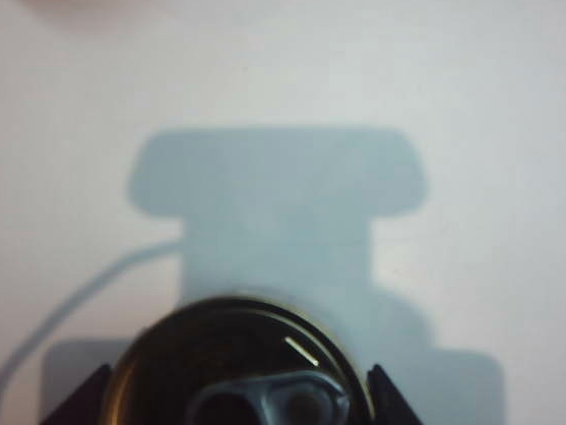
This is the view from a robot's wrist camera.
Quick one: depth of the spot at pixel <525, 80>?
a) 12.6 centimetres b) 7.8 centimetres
a)
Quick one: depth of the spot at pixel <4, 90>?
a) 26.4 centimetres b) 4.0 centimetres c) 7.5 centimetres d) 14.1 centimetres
d)
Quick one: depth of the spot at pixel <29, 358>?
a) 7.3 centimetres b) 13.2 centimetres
b)
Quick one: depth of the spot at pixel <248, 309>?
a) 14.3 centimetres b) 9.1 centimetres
b)
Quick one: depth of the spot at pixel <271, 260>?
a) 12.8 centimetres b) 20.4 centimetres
a)
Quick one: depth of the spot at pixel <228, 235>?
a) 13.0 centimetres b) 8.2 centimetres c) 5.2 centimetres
a)
